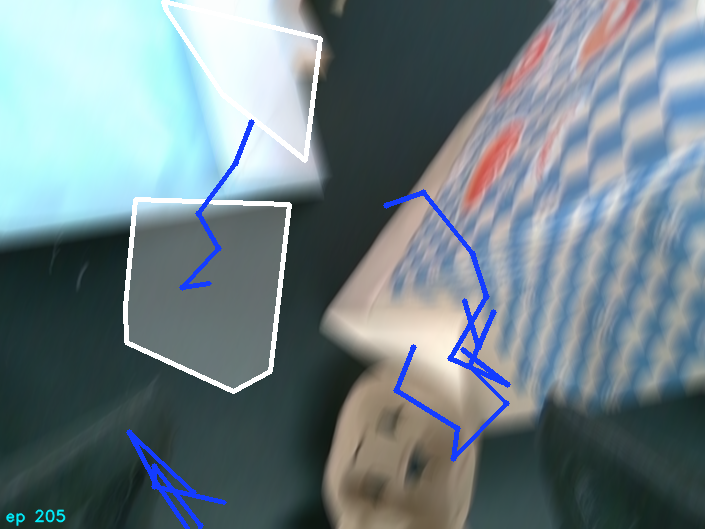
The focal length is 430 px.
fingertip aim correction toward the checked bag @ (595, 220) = Right 10 cm, then up 1 cm.
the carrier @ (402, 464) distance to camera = 32 cm.
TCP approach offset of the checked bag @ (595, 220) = 10 cm.
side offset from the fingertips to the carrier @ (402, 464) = Right 3 cm.
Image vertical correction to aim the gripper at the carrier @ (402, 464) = Down.
